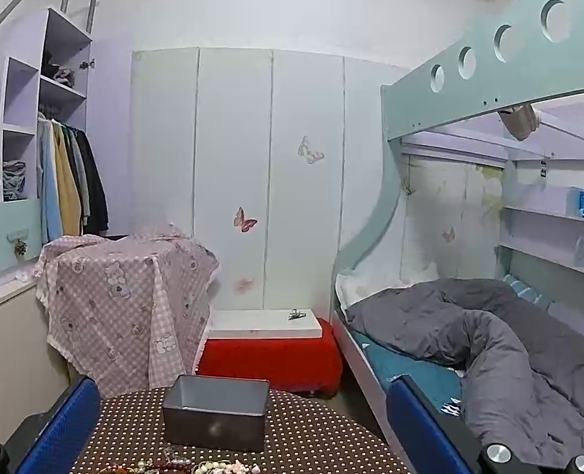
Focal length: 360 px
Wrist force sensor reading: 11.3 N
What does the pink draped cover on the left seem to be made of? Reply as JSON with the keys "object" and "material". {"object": "pink draped cover", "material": "fabric"}
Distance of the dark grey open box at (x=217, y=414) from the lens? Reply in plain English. I'd estimate 0.42 m.
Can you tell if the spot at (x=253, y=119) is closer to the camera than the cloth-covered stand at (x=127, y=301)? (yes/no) No
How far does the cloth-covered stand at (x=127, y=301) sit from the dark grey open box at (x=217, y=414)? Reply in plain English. They're about 0.85 m apart.
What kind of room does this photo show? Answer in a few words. A bedroom
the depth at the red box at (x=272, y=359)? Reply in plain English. That's 1.63 m.
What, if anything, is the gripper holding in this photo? Nothing
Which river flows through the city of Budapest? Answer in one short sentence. The Danube flows through Budapest.
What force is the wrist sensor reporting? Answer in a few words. 11.3 N
